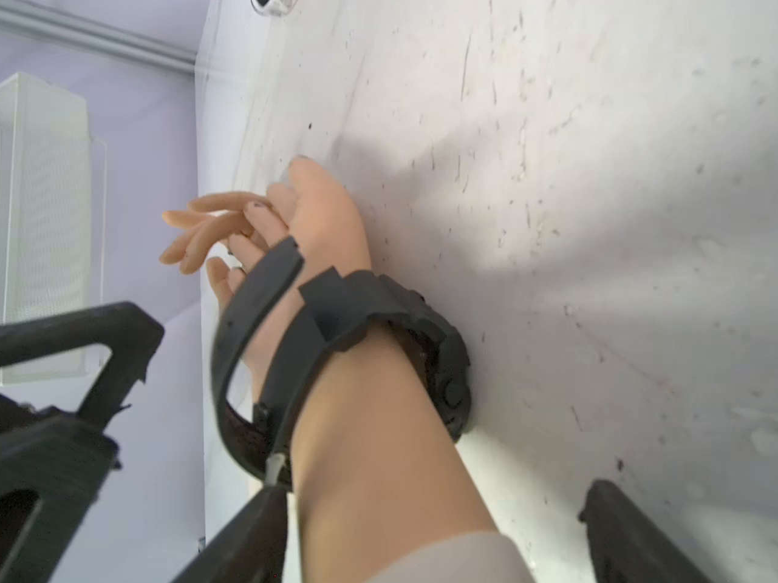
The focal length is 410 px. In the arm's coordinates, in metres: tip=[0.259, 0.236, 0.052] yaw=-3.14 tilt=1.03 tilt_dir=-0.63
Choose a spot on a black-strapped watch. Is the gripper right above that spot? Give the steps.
Black-strapped watch: at (348, 303)
Spot straight below the gripper: (434, 507)
Error right in the image ≈ -0.041 m
Error up in the image ≈ 0.044 m
Image right, in the arm's axes = (cos(yaw), sin(yaw)) = (cos(-3.14), sin(-3.14)) = (-1.000, -0.002)
Image up, in the arm's axes = (-sin(yaw), cos(yaw)) = (0.002, -1.000)
Move = error right × image right + error up × image up = -0.041 × (-1.000, -0.002) + 0.044 × (0.002, -1.000) = (0.041, -0.044) m
Goal = tip + move = (0.259, 0.236) + (0.041, -0.044) = (0.300, 0.192) m
Length of the move = √(0.041² + (-0.044)²) = 0.060 m
Lined up (within 0.02 m)? 0.060 ≥ 0.02, so no
